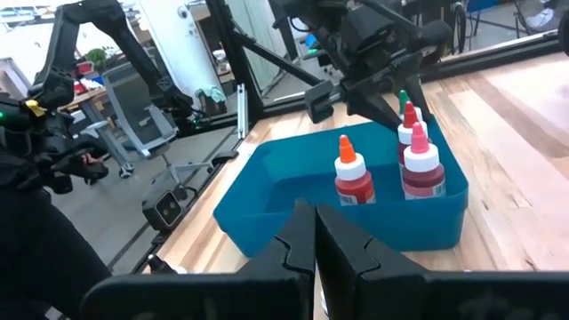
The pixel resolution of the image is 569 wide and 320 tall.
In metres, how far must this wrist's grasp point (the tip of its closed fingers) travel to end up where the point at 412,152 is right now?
0.17

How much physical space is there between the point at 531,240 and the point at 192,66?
4.52 m

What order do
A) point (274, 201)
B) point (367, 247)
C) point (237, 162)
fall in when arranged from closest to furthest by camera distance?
point (367, 247), point (274, 201), point (237, 162)

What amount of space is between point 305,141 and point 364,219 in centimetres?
20.0

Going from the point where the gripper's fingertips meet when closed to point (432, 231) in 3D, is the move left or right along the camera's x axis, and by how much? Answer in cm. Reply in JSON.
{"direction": "right", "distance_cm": 12.1}

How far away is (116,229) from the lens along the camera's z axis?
91.31 inches

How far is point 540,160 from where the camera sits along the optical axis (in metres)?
0.33

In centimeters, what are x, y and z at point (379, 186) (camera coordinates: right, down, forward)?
(12.5, 3.2, 38.6)

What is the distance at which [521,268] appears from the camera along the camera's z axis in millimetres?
234

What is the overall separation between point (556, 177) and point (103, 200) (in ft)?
11.27

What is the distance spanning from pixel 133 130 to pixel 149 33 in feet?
7.30

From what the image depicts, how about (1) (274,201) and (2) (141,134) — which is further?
(2) (141,134)

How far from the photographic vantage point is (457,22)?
1360mm

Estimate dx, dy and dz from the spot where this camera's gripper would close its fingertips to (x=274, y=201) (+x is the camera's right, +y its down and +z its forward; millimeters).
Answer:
(-27, 40, 324)

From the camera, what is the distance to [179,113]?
0.88 metres

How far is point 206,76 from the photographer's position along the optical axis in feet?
14.20

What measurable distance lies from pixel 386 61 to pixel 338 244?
312 mm

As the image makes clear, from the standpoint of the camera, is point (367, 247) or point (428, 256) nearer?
point (367, 247)

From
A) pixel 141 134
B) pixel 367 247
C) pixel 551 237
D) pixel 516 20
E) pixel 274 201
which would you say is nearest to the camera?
pixel 367 247

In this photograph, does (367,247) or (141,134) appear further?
(141,134)

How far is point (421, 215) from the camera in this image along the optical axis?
0.814 feet

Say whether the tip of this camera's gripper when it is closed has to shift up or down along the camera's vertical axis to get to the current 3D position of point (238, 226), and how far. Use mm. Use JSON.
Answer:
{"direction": "down", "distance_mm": 50}

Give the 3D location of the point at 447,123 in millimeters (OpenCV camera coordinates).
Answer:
(268, -65, 474)

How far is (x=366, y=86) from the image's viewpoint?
0.33 meters

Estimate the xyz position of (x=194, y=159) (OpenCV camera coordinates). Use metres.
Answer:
(-0.950, -0.027, 3.010)

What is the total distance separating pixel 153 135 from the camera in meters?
2.38

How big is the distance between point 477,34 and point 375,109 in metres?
3.97
